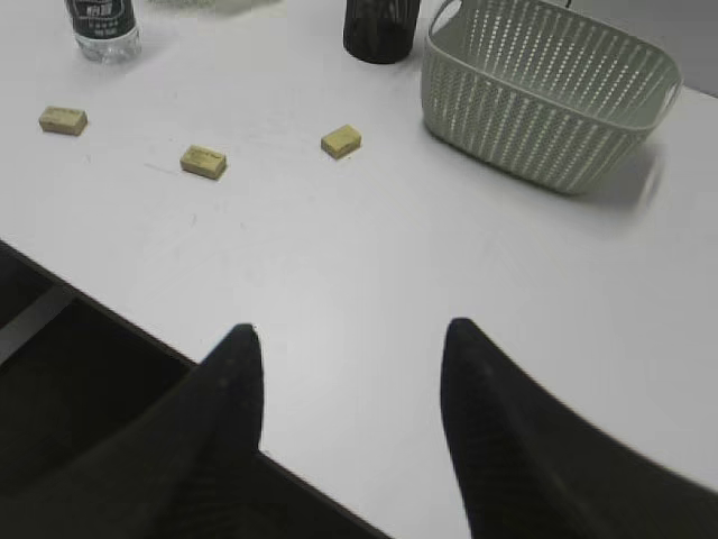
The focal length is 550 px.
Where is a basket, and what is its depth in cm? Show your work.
Location: (550, 128)
Edges: (426, 46), (648, 135)
Apparent span = √((648 − 426)² + (135 − 46)²) = 239 px
True span ≈ 18.7 cm
Depth = focal length × true span ÷ apparent span = 550 × 18.7 ÷ 239 = 43.0 cm
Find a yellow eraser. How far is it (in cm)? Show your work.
Location: (340, 143)
Edges: (326, 151), (358, 132)
Apparent span = √((358 − 326)² + (151 − 132)²) = 37 px
True span ≈ 3.5 cm
Depth = focal length × true span ÷ apparent span = 550 × 3.5 ÷ 37 = 52.0 cm
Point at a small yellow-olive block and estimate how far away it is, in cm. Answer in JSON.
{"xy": [203, 162], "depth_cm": 45.9}
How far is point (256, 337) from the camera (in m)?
0.111
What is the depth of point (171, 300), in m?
0.388
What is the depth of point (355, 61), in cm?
58.7
